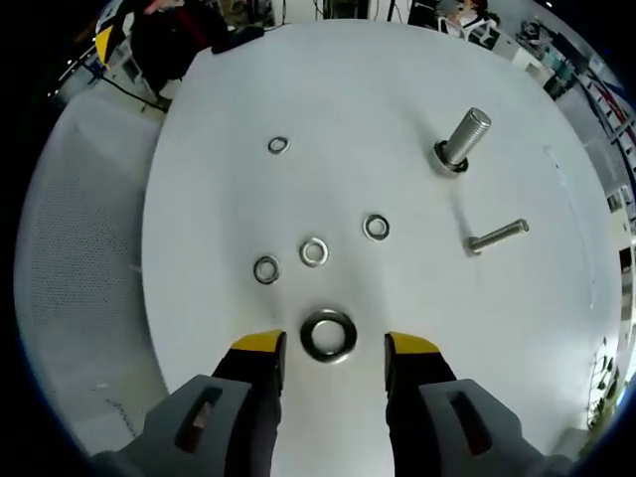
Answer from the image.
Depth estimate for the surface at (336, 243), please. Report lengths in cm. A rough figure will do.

Approx. 14cm

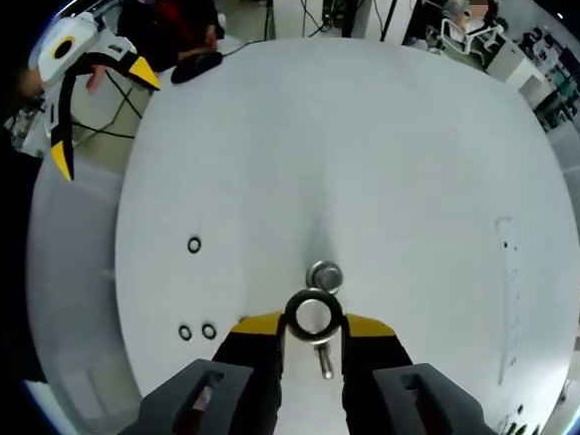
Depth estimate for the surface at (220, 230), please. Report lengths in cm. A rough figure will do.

Approx. 23cm

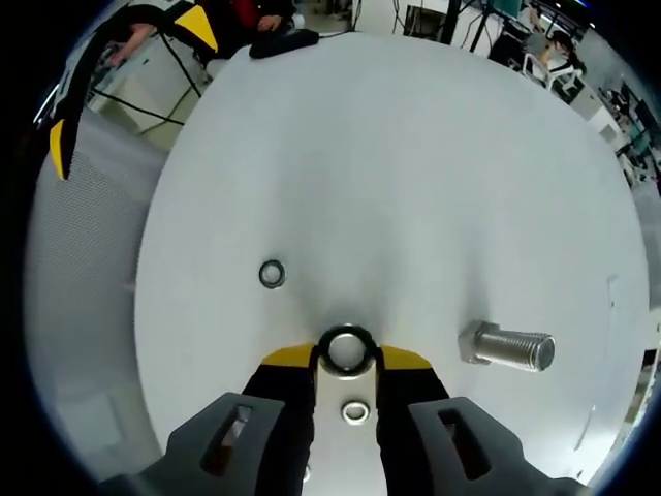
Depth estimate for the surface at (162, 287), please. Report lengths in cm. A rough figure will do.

Approx. 14cm

